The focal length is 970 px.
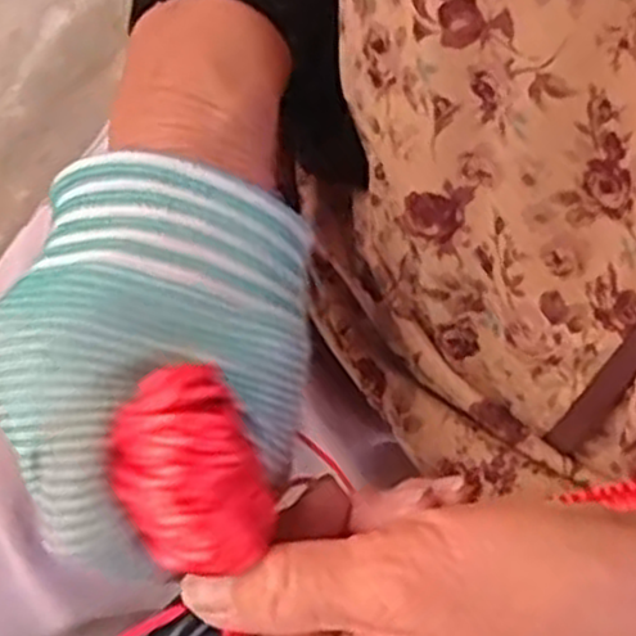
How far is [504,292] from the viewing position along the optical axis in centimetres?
28.6

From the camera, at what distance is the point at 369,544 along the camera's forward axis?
0.238 meters

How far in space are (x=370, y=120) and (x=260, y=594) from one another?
0.456ft

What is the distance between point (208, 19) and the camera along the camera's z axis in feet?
0.980

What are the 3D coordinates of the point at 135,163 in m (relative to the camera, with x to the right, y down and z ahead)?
(-0.050, -0.043, 0.271)

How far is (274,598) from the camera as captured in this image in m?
0.242

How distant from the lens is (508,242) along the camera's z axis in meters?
0.273

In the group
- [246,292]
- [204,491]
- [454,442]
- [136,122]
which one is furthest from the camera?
[454,442]

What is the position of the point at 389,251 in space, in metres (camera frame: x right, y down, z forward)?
(0.024, -0.022, 0.321)

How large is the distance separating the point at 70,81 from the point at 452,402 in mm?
716

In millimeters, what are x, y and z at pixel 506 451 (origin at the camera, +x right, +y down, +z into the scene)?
(63, 45, 323)

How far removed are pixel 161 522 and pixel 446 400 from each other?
0.426 ft

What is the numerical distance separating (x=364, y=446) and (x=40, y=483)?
0.177 meters

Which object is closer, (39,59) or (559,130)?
(559,130)

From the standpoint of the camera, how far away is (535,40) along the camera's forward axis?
227 millimetres

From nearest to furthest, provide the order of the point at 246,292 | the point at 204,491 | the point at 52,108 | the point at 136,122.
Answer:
the point at 204,491, the point at 246,292, the point at 136,122, the point at 52,108

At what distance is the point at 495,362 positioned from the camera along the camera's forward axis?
30.9 centimetres

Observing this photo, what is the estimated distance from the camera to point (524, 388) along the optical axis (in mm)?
304

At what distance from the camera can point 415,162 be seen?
0.907 feet

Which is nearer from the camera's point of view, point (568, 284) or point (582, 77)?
point (582, 77)

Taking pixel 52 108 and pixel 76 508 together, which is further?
pixel 52 108

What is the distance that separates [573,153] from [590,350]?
0.218 ft

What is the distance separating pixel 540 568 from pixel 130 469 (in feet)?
0.321
